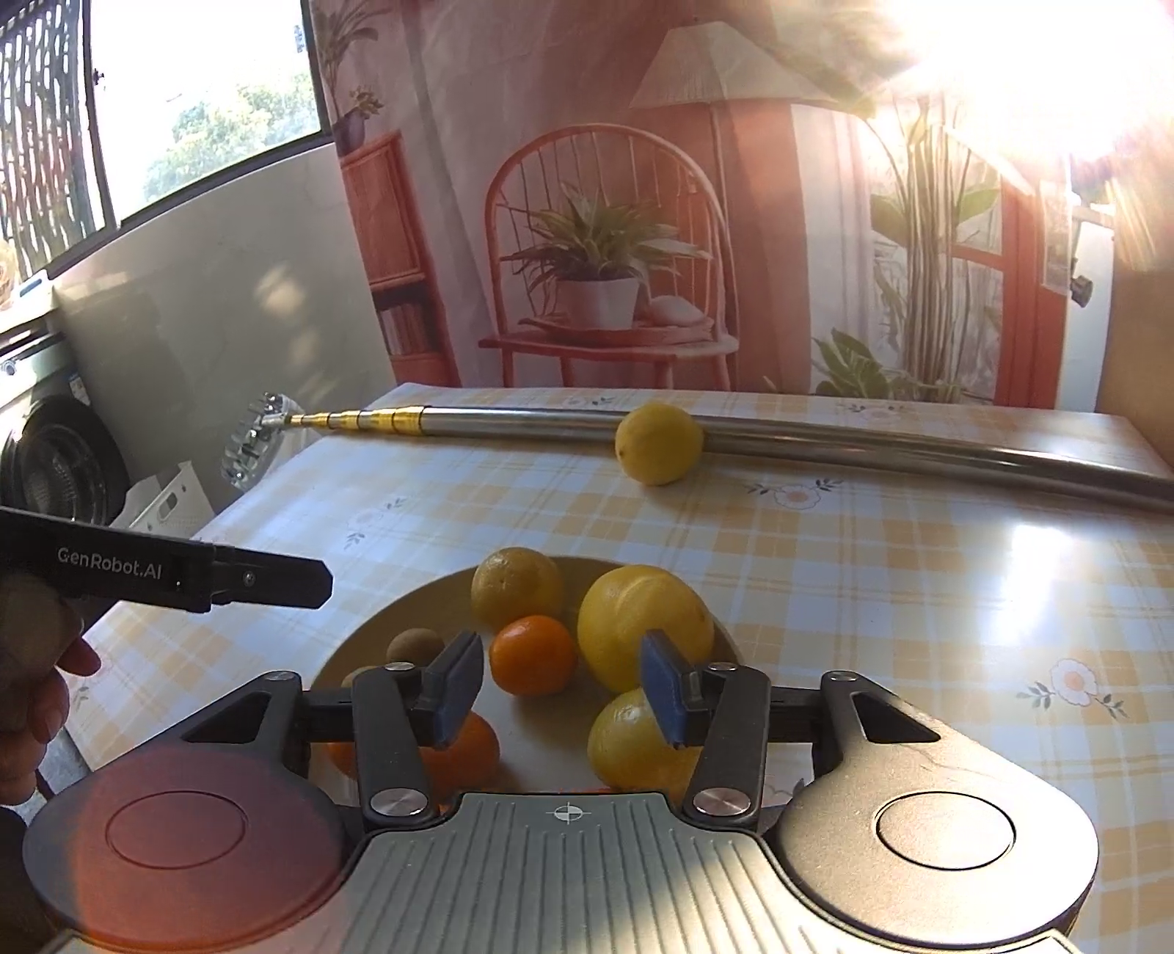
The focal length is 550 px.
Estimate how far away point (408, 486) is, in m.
0.45
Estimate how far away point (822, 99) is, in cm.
48.6
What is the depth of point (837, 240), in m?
0.59
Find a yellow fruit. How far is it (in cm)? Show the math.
Position in the image: (629, 601)
Opposite edges: (579, 646), (700, 599)
Apparent span = √((700 − 579)² + (646 − 599)²) = 130 px
Actual span ≈ 5.3 cm
Depth = focal length × actual span / apparent span = 550 × 5.3 / 130 = 22.4 cm
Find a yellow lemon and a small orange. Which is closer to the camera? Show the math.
Yellow lemon: pixel (515, 581), depth ≈ 25.5 cm
Small orange: pixel (532, 654), depth ≈ 22.2 cm
Depths: 22.2 < 25.5
Closer to the camera: small orange
